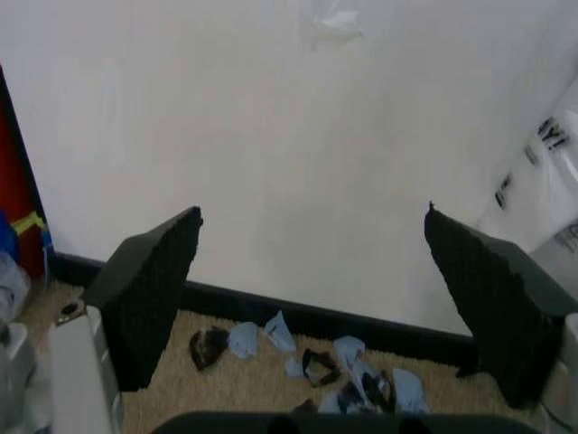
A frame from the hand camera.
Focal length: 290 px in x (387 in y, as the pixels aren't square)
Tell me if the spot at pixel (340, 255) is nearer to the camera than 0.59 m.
yes
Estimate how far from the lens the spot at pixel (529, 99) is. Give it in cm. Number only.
34.6
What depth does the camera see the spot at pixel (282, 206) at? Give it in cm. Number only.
43.3
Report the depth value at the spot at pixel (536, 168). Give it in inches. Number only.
13.1
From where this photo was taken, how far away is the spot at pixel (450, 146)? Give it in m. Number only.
0.376
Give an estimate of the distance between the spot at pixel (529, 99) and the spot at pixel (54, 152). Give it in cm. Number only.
64.8
